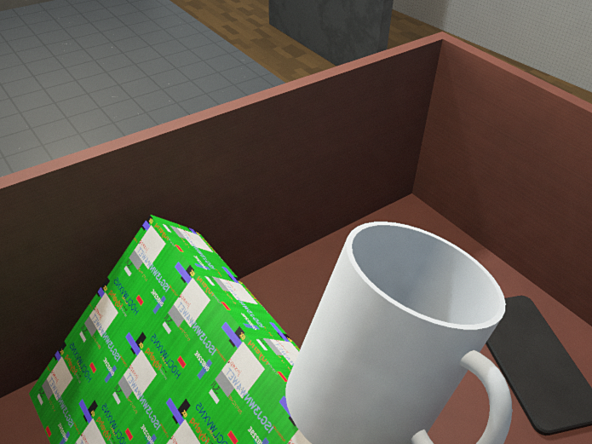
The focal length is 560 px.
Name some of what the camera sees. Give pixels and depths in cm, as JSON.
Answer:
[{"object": "mug", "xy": [398, 354], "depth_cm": 26.6}, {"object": "phone", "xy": [542, 371], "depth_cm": 54.7}]

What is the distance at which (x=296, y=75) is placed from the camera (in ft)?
9.09

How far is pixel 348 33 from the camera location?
8.762 ft

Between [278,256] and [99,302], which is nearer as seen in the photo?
[99,302]

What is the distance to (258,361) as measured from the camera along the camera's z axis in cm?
36.0

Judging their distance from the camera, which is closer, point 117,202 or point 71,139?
point 117,202

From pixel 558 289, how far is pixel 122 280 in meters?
0.46

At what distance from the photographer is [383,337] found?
0.27m

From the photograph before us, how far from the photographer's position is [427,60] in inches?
24.59

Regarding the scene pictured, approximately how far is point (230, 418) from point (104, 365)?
5.38 inches

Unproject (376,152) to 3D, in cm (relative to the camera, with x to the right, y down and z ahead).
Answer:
(9.4, -8.2, 66.4)

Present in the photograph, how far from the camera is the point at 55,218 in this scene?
0.46m

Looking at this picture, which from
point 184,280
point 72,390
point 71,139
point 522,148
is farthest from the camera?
point 71,139

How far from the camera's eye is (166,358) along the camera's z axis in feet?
1.34

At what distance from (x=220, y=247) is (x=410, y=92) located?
0.28 metres

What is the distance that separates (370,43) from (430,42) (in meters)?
2.06

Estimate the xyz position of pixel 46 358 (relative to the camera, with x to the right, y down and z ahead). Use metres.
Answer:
(-0.236, 0.129, 0.535)

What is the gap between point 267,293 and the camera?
2.063 feet
